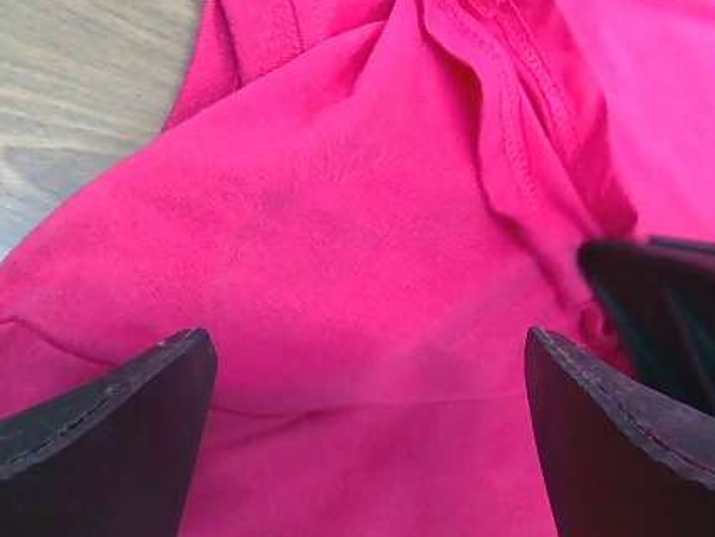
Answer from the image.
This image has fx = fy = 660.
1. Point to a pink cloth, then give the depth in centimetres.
column 339, row 178, 18.9 centimeters
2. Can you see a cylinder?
No.
